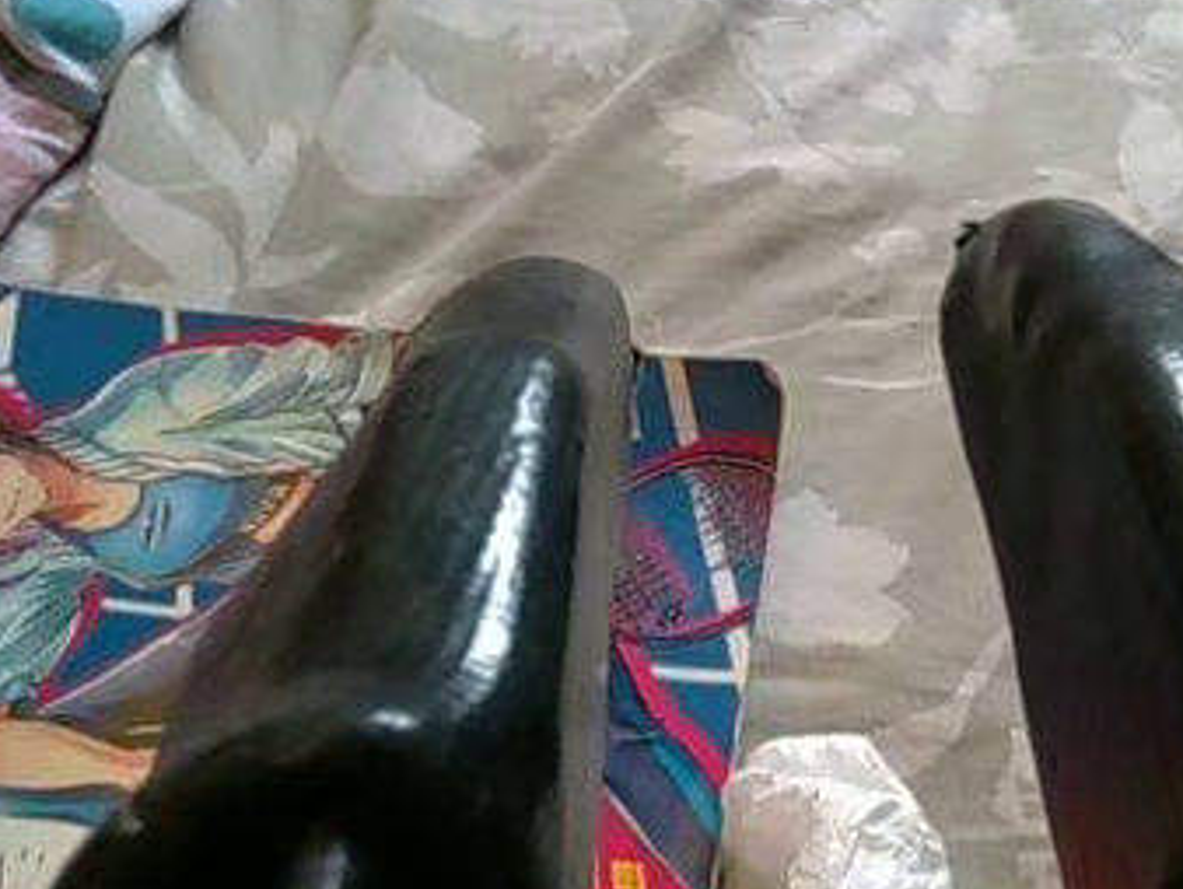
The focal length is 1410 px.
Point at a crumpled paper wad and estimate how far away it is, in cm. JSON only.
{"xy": [827, 866], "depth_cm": 22.6}
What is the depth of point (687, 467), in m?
0.307
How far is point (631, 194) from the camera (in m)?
0.386
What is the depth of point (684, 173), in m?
0.392
